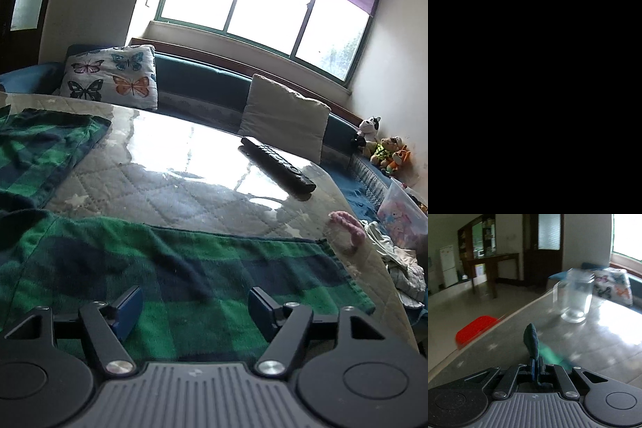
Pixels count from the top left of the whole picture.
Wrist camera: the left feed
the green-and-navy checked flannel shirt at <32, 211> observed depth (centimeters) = 16.3
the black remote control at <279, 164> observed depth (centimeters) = 41.7
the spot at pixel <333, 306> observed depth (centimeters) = 20.7
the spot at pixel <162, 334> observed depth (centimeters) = 14.4
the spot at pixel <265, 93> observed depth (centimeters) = 154.7
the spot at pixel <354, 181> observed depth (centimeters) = 160.5
